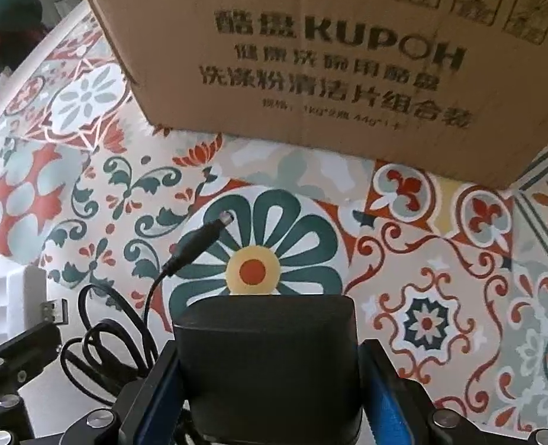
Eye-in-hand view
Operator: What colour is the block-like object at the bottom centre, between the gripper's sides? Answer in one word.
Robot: Black
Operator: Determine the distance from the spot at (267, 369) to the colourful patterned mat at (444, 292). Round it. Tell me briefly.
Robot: 12 centimeters
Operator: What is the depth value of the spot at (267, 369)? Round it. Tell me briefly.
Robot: Estimated at 9 centimeters.
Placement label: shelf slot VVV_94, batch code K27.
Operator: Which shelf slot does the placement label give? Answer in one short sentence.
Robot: The label gives shelf slot VVV_94.
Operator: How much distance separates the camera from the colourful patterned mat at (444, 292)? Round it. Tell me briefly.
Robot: Roughly 17 centimeters.
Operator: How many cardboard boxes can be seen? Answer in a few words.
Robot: One cardboard box.
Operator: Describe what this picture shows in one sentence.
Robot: A brown cardboard box with printed writing sits on a colourful floral-patterned surface, with a black cable, a dark block-like object and part of a white object nearer the camera.
